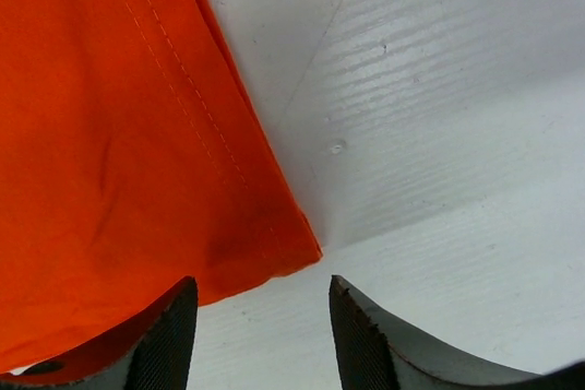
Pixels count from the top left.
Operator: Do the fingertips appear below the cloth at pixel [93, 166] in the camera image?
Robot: Yep.
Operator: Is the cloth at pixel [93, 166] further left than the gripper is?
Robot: Yep.
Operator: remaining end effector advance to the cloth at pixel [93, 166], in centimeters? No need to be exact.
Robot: About 2 cm.
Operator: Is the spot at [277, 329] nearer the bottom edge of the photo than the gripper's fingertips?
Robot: Yep.
